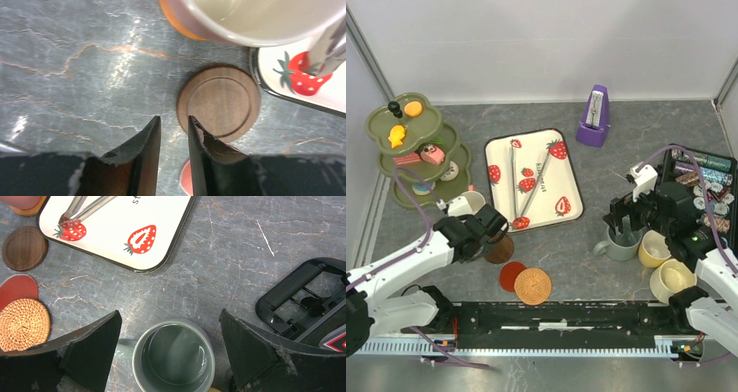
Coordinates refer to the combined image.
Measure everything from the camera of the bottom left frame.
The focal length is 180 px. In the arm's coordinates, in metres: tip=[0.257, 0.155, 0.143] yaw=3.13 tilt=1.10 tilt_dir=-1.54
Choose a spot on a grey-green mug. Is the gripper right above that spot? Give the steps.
Grey-green mug: pixel (175, 356)
Going straight down, the gripper lands at: (175, 318)
Error right in the picture ≈ -0.005 m
Error up in the picture ≈ -0.051 m
Picture right, in the arm's axes = (cos(yaw), sin(yaw)) = (cos(3.13), sin(3.13)) = (-1.000, 0.012)
Picture up, in the arm's axes = (-sin(yaw), cos(yaw)) = (-0.012, -1.000)
Move = error right × picture right + error up × picture up = -0.005 × (-1.000, 0.012) + (-0.051) × (-0.012, -1.000) = (0.006, 0.051) m
Goal = tip + move = (0.257, 0.155) + (0.006, 0.051) = (0.263, 0.206) m
Distance to move = √(0.006² + 0.051²) = 0.051 m
Lined up (within 0.02 m)? 0.051 ≥ 0.02, so no
